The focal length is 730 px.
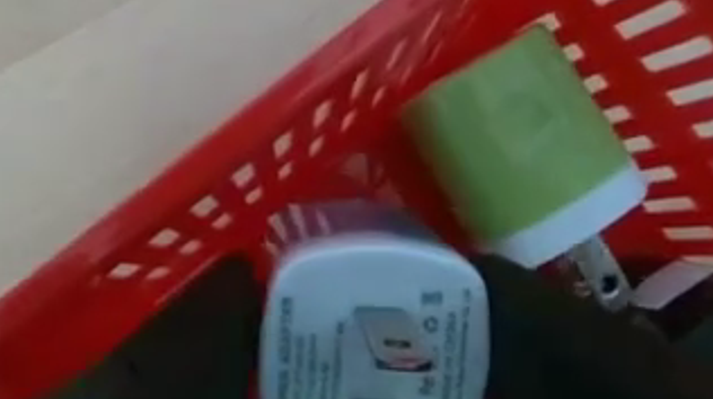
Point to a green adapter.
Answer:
(522, 156)

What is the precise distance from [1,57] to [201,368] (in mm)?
94

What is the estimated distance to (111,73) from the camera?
13.9 centimetres

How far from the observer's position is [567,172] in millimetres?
112

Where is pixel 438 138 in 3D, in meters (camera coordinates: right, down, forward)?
(0.012, -0.010, 0.115)

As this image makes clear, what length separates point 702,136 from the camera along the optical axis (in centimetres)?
12.5

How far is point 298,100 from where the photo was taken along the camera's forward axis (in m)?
0.093

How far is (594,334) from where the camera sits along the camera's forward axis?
0.263 feet

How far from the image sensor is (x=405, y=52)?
0.336 feet

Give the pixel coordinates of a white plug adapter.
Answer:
(377,359)

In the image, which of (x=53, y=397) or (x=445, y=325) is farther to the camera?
(x=445, y=325)

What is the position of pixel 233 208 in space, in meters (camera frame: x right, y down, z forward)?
(-0.019, 0.001, 0.109)

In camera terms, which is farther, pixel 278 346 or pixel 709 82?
pixel 709 82

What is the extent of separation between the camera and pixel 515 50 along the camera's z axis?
111mm

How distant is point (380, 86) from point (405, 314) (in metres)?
0.036

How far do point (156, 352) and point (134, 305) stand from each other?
0.031m

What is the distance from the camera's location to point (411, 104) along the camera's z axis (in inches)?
4.48

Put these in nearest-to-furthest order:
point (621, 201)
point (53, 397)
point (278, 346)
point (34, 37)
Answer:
point (53, 397) < point (278, 346) < point (621, 201) < point (34, 37)
